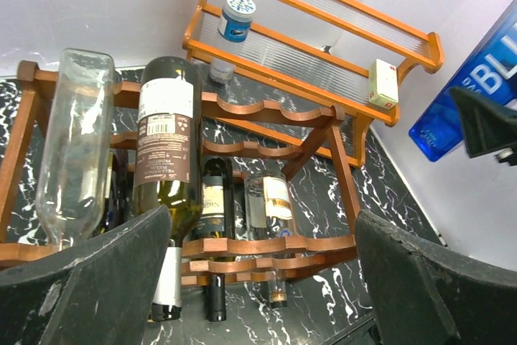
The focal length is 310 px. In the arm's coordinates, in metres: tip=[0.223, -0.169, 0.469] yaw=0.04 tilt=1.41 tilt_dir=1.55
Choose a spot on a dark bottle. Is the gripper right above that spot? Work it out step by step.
Dark bottle: at (214, 226)
Spot straight below the gripper: (168, 311)
Gap right in the picture ≈ 0.050 m
Gap up in the picture ≈ 0.129 m
Picture right, in the arm's axes = (cos(yaw), sin(yaw)) = (cos(0.04), sin(0.04)) = (0.999, 0.040)
Picture up, in the arm's axes = (-sin(yaw), cos(yaw)) = (-0.040, 0.999)
Move = gap right × picture right + gap up × picture up = 0.050 × (0.999, 0.040) + 0.129 × (-0.040, 0.999) = (0.045, 0.131) m
New position = tip + move = (0.223, -0.169) + (0.045, 0.131) = (0.268, -0.038) m
Distance to move = √(0.045² + 0.131²) = 0.139 m
Lined up (within 0.02 m)? 0.139 ≥ 0.02, so no
